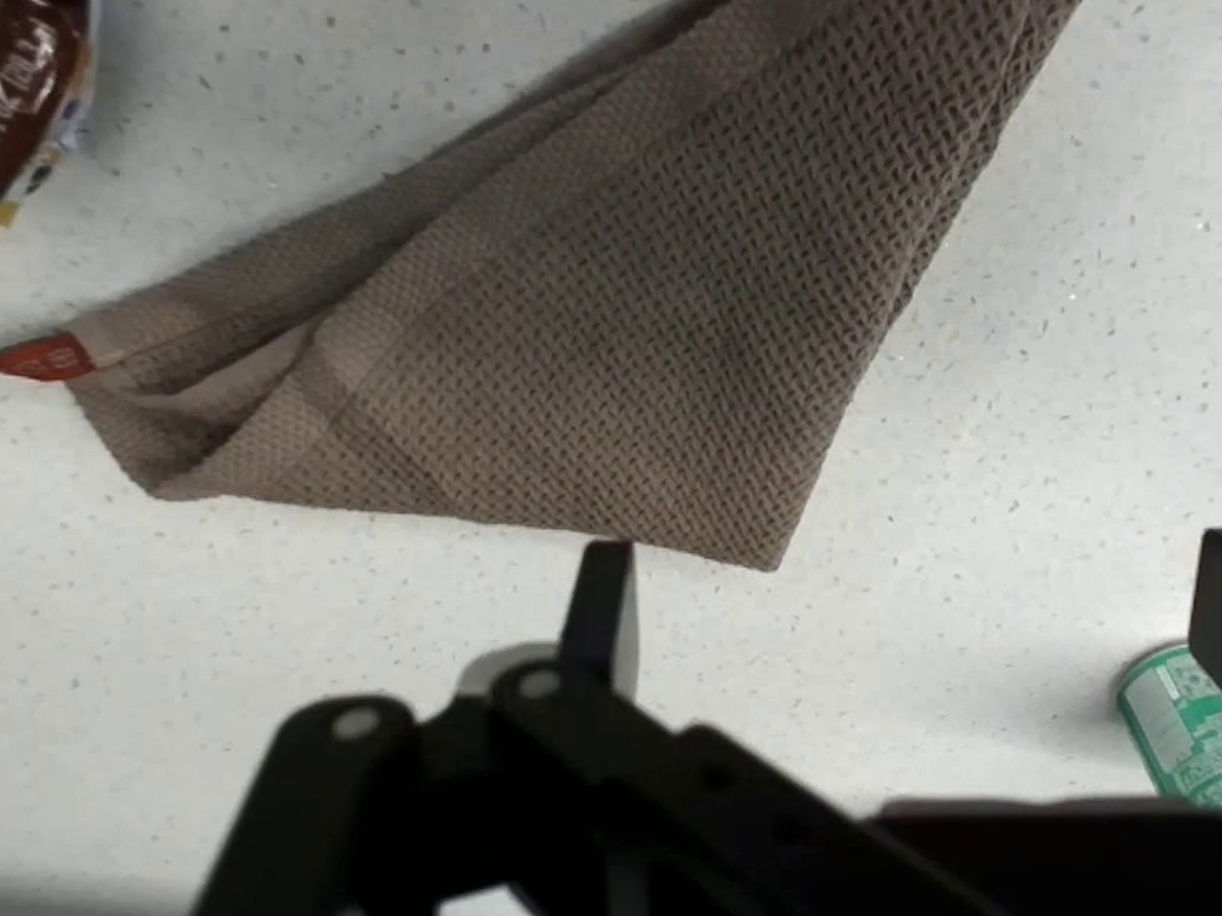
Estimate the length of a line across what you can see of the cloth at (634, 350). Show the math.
True span ≈ 16.4 cm
Endpoints: (508, 106), (747, 568)
Span in the image = √((747 − 508)² + (568 − 106)²) = 520 px
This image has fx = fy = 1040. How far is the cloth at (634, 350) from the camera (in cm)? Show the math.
Depth = focal length × true span / span in the image = 1040 × 16.4 / 520 = 32.8 cm
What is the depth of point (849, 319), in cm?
29.5
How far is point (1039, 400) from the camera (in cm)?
35.7
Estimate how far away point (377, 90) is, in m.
0.27
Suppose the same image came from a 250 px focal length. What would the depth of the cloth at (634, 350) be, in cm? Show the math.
Depth = focal length × true span / span in the image = 250 × 16.4 / 520 = 7.9 cm
